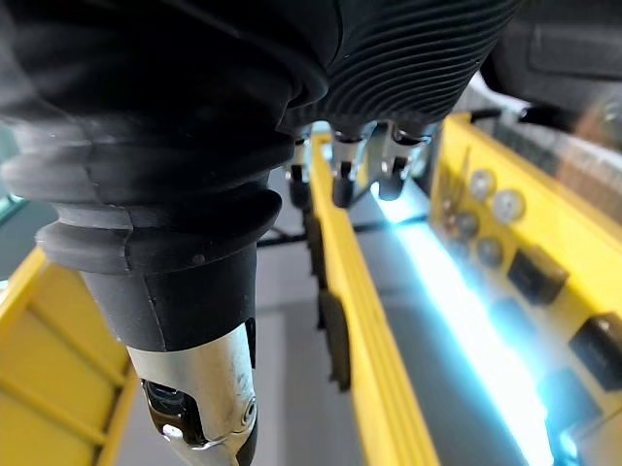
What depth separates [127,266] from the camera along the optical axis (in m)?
0.057

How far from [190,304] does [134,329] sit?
0.016m

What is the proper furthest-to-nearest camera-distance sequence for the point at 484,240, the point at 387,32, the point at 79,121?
1. the point at 484,240
2. the point at 387,32
3. the point at 79,121

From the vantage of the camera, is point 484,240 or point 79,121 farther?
point 484,240

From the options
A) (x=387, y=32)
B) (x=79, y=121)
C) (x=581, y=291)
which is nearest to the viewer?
(x=79, y=121)

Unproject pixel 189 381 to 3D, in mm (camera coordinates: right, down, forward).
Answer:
(-31, 38, 81)

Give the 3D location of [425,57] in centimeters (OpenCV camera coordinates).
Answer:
(3.5, -5.3, 8.4)

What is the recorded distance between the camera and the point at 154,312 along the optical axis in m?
0.069

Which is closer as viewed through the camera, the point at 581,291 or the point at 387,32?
the point at 387,32

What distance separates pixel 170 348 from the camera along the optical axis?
0.250 feet

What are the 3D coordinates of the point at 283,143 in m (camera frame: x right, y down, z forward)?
(-0.005, -0.023, 0.067)

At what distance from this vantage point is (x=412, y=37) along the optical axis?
0.259ft

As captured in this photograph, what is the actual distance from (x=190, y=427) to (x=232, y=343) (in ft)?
0.097

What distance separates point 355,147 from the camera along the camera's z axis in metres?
0.174

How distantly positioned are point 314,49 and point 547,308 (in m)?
0.814

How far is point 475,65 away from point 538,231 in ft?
2.402

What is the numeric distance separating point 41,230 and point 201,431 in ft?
0.231

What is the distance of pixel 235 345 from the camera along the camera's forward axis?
0.086 metres

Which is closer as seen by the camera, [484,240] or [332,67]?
[332,67]

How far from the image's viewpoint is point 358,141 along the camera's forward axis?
0.170 m

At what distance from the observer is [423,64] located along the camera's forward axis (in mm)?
85

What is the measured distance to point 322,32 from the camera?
0.060 meters
